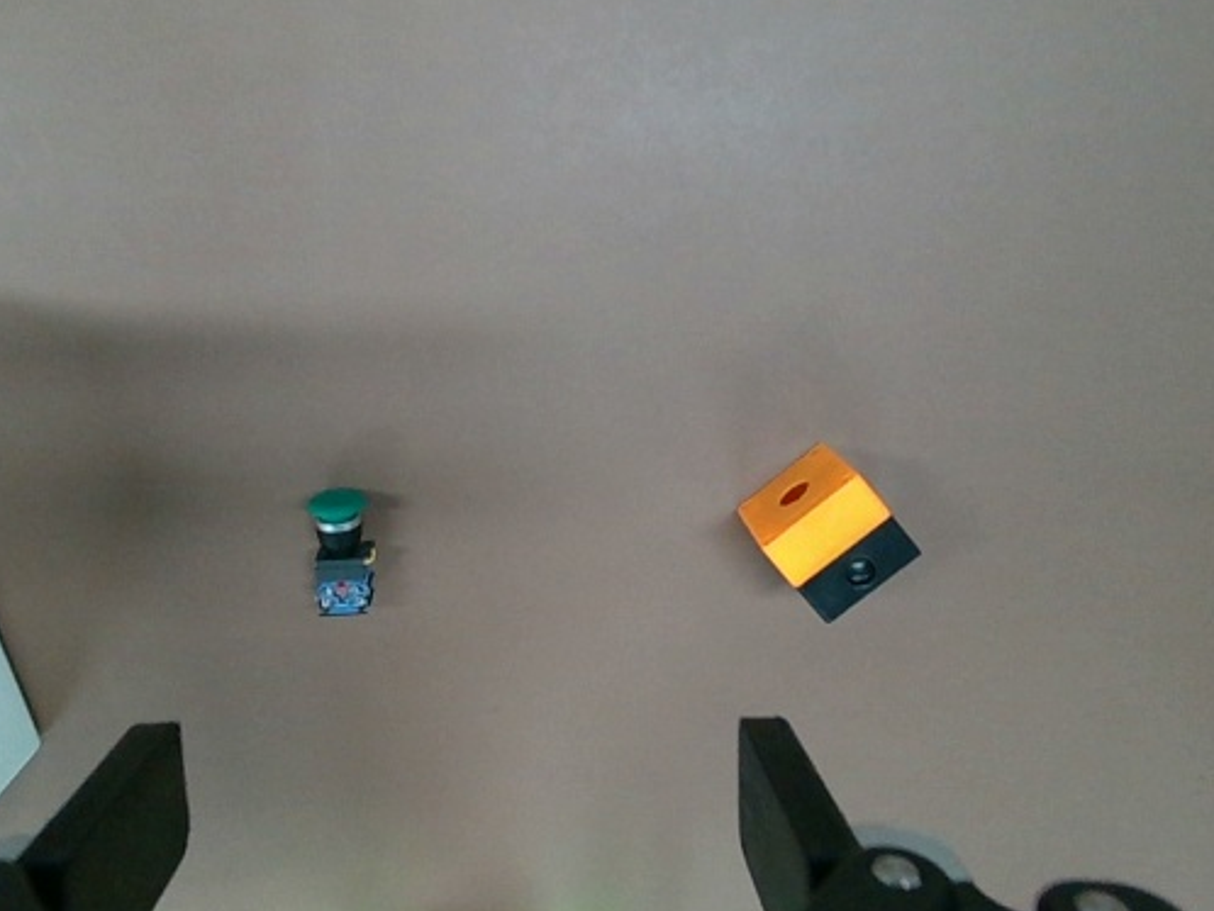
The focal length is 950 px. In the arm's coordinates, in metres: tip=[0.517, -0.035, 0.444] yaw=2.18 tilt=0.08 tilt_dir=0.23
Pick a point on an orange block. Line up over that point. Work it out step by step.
Orange block: at (817, 510)
Where the gripper would land: (520, 349)
Offset right in the picture ≈ 0.175 m
Offset up in the picture ≈ -0.086 m
Picture right, in the arm's axes = (cos(yaw), sin(yaw)) = (cos(2.18), sin(2.18)) = (-0.572, 0.820)
Picture up, in the arm's axes = (-sin(yaw), cos(yaw)) = (-0.820, -0.572)
Move = offset right · picture right + offset up · picture up = 0.175 · (-0.572, 0.820) + (-0.086) · (-0.820, -0.572) = (-0.030, 0.193) m
Goal = tip + move = (0.517, -0.035) + (-0.030, 0.193) = (0.487, 0.158) m
Length of the move = √((-0.030)² + 0.193²) = 0.195 m
Lined up to begin with (within 0.02 m)? 0.195 ≥ 0.02, so no
